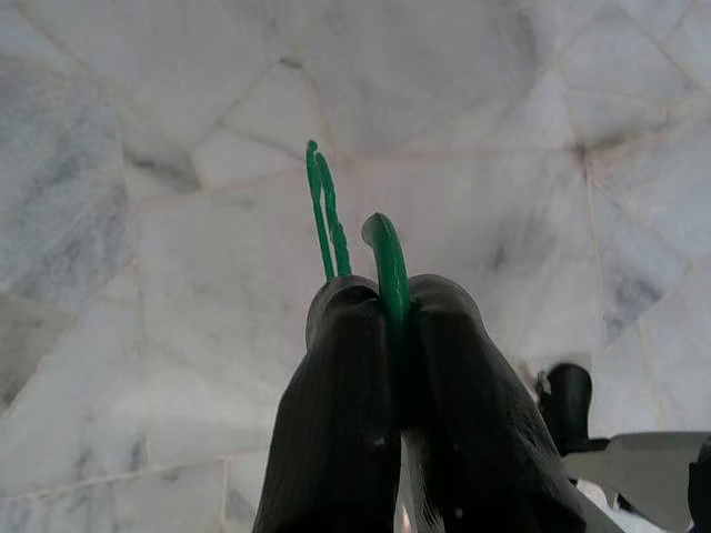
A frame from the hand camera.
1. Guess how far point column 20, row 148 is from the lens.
629 mm
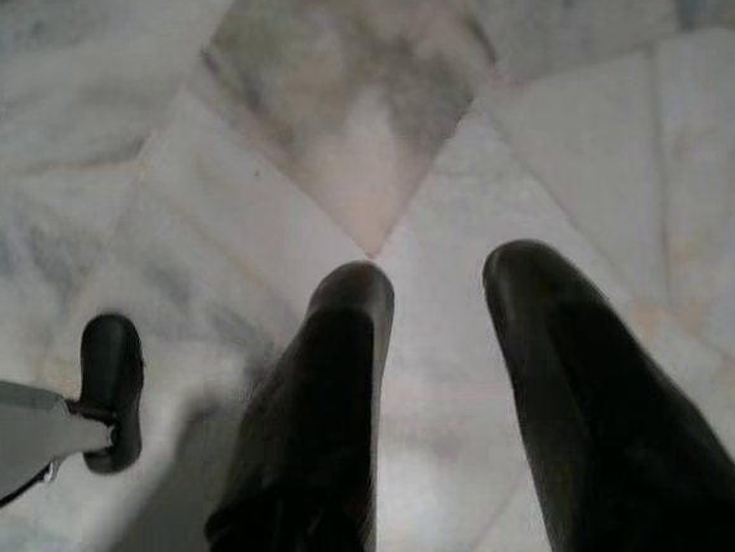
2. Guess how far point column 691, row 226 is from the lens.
686 mm
